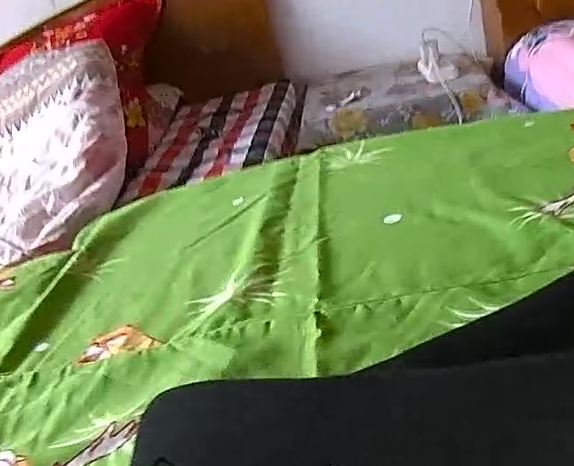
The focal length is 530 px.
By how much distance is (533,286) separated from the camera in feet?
0.87

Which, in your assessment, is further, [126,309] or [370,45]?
[370,45]

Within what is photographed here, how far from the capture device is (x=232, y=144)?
1.23 m

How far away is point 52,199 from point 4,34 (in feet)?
3.26

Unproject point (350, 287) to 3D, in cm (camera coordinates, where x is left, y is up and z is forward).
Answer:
(-3.8, -3.3, 31.8)

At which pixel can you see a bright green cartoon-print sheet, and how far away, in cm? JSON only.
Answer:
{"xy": [251, 263], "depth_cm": 37.4}

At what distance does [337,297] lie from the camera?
12.26 inches

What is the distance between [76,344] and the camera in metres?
0.35

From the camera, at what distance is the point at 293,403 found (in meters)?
0.19

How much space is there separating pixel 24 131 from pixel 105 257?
99.8 cm

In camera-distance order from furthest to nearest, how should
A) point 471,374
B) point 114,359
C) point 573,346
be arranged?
point 114,359, point 573,346, point 471,374

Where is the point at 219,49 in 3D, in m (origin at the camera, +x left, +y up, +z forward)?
(0.225, 0.562, 1.559)

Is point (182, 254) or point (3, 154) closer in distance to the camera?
point (182, 254)

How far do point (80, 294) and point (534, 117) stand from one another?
1.447ft

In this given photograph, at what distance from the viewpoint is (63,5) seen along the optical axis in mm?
1535

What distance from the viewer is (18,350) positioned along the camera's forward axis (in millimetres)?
366

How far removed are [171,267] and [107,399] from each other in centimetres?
13.4

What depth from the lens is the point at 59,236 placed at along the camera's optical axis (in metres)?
0.91
